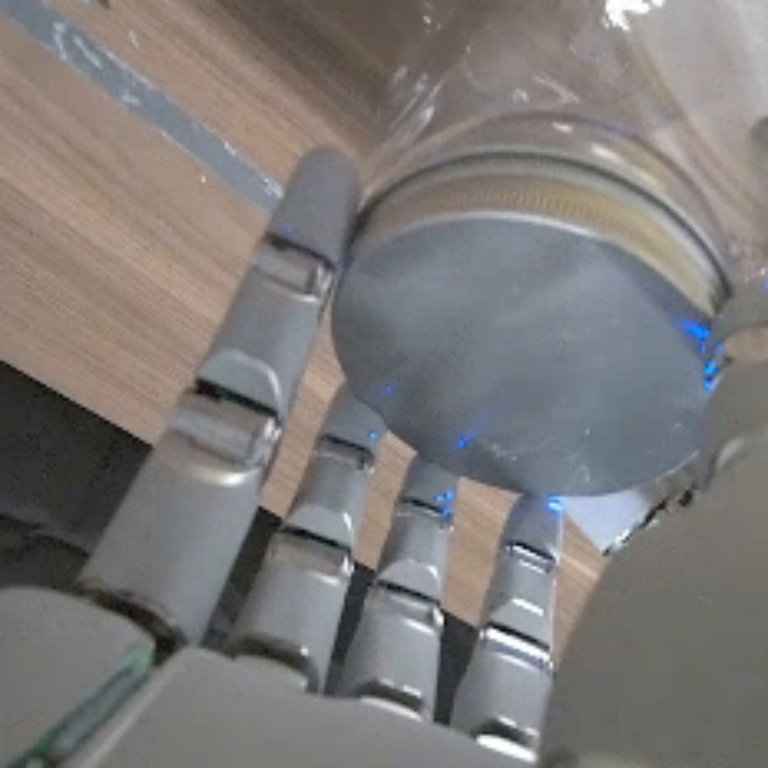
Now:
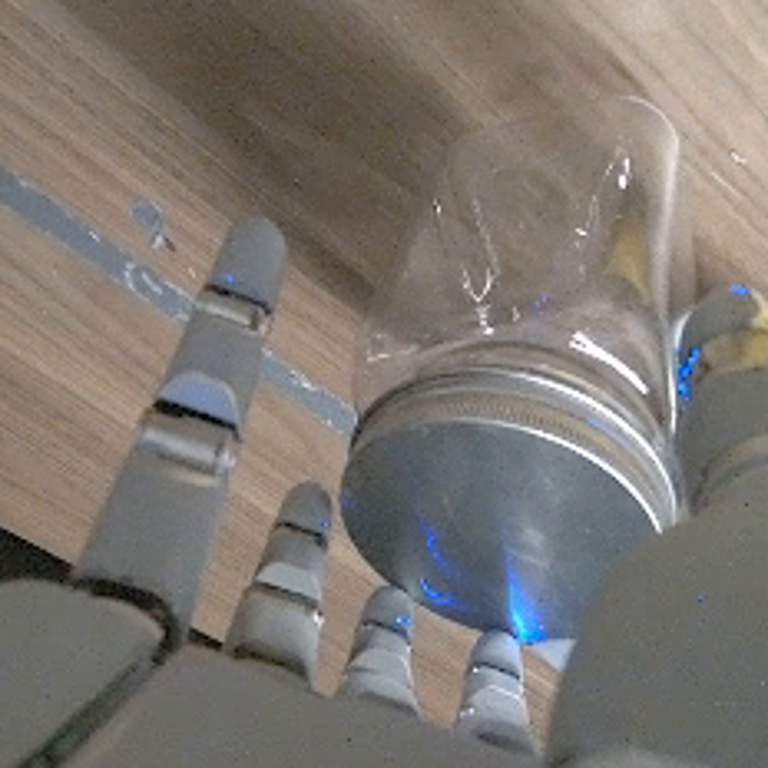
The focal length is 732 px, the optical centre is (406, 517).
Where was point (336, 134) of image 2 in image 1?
out of view
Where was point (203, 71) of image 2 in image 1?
out of view
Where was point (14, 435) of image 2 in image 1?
out of view
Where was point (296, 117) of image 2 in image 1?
out of view
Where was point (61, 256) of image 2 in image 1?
out of view
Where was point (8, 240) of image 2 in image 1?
out of view
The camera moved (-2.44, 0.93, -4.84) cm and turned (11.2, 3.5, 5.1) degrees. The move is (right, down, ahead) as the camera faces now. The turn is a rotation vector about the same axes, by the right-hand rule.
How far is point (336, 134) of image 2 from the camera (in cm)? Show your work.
In image 1: out of view, so can't triangulate
Depth ≈ 26.1 cm
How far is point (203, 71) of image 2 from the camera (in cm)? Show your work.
In image 1: out of view, so can't triangulate
Depth ≈ 25.0 cm
